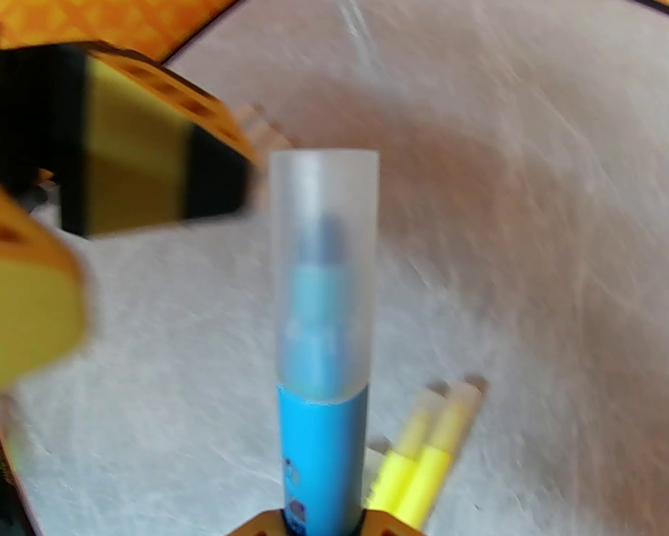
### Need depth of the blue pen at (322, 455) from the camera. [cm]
7.0

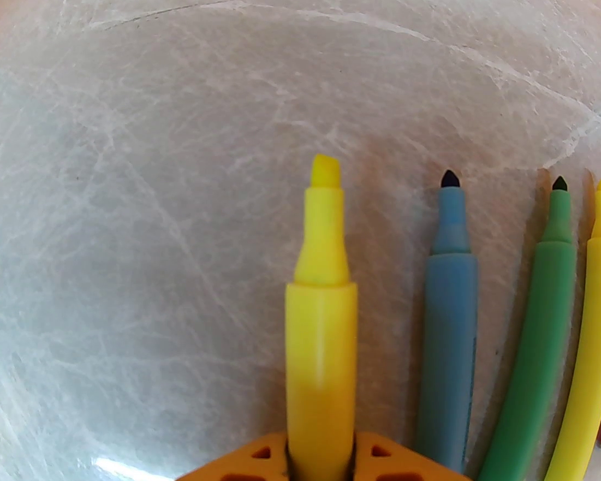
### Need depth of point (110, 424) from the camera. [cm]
9.1

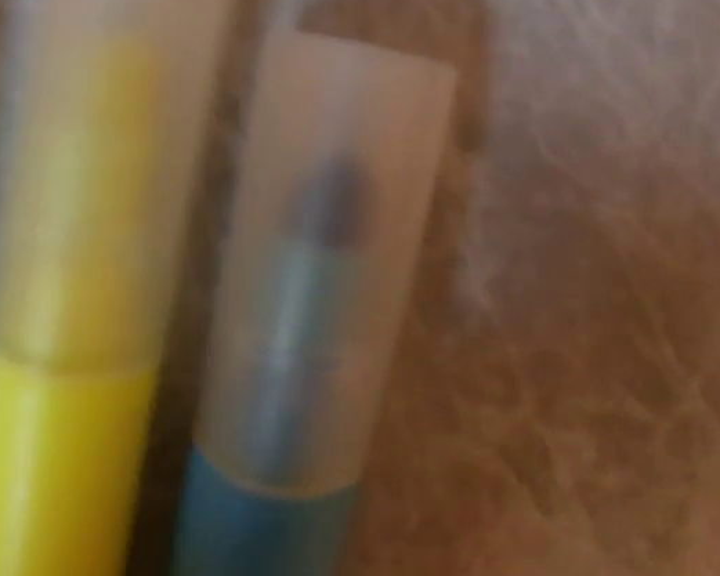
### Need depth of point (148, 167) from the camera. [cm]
7.3

